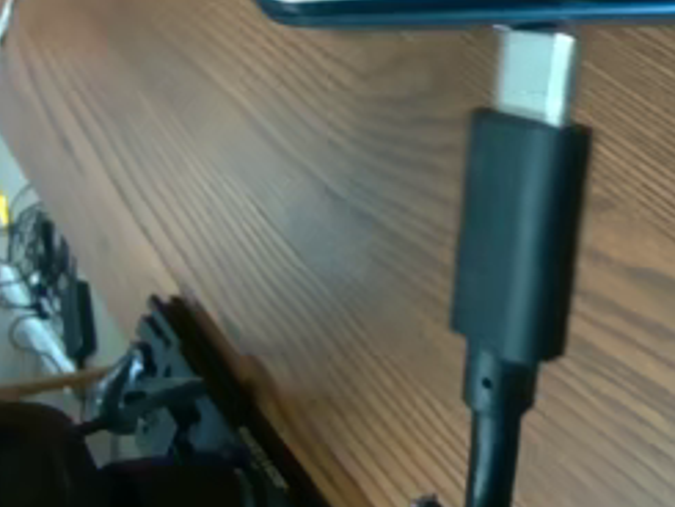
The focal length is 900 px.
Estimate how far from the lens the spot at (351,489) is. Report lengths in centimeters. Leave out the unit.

43.2

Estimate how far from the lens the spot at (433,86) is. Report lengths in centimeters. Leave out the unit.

40.9

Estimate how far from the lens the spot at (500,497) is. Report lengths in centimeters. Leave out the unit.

8.3

